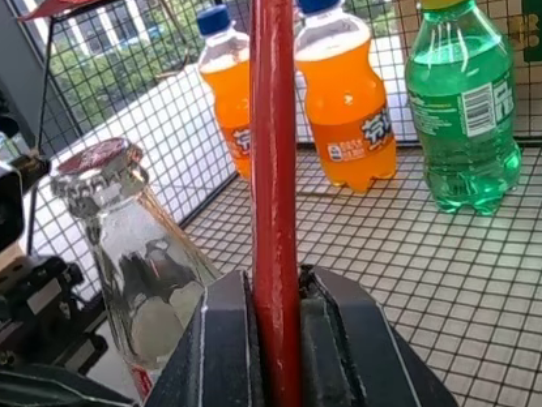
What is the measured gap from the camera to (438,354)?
26.4 centimetres

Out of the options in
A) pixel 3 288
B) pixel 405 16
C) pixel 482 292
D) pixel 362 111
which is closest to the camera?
pixel 3 288

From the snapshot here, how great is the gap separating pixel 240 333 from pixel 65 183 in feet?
0.373

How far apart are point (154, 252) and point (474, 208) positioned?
0.828ft

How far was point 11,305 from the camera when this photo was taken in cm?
21.3

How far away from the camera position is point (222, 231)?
1.385 feet

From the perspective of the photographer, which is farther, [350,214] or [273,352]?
[350,214]

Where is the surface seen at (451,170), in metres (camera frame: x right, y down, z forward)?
(0.114, -0.021, 0.341)

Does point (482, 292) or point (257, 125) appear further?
point (482, 292)

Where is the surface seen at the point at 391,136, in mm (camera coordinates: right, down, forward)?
(90, -50, 402)

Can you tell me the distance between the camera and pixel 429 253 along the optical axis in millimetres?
331

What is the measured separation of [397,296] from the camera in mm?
307

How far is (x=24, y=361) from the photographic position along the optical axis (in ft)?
0.680

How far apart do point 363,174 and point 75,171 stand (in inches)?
10.89

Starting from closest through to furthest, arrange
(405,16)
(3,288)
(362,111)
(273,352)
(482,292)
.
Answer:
1. (273,352)
2. (3,288)
3. (482,292)
4. (362,111)
5. (405,16)

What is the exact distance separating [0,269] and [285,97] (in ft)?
0.672

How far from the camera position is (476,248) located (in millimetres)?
323

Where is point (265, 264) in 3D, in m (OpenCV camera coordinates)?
(-0.001, 0.009, 0.077)

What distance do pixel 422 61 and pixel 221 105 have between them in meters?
0.179

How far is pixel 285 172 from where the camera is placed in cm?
7.9

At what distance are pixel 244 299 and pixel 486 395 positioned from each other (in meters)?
0.201

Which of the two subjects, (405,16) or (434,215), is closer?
(434,215)

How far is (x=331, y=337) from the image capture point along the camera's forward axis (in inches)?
2.82
